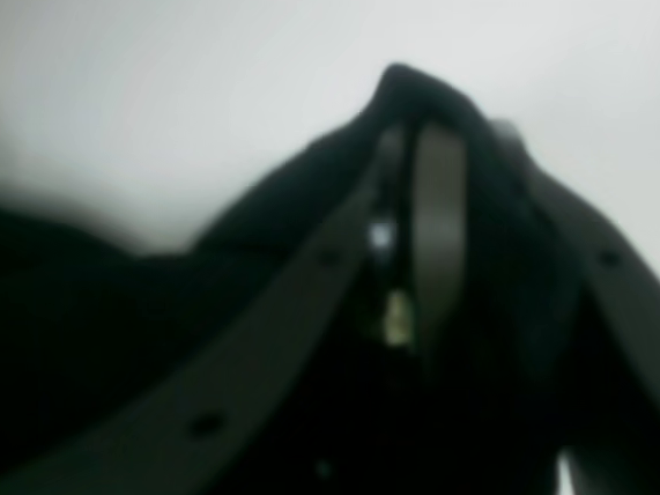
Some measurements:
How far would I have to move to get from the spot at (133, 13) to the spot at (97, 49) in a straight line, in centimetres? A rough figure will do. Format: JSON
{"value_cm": 4}
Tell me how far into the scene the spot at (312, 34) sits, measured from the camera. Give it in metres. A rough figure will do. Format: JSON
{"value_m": 0.49}
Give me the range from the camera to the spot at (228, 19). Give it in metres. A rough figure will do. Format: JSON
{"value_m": 0.53}
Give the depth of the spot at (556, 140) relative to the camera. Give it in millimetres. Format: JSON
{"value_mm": 369}
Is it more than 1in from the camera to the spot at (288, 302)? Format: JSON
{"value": true}
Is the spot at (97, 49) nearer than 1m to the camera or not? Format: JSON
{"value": true}
